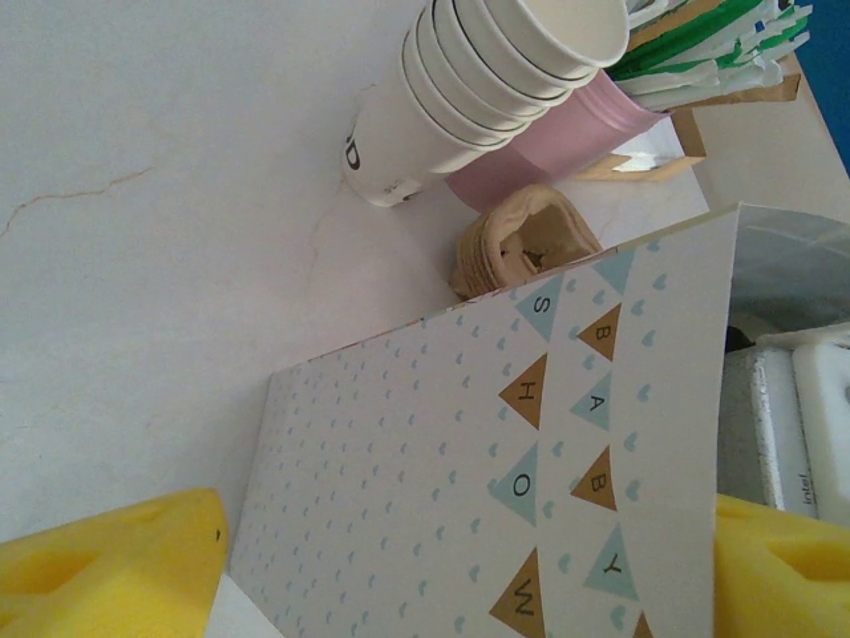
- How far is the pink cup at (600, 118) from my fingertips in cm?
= 30.9
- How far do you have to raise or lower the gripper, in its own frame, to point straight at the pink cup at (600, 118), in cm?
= 4.3 up
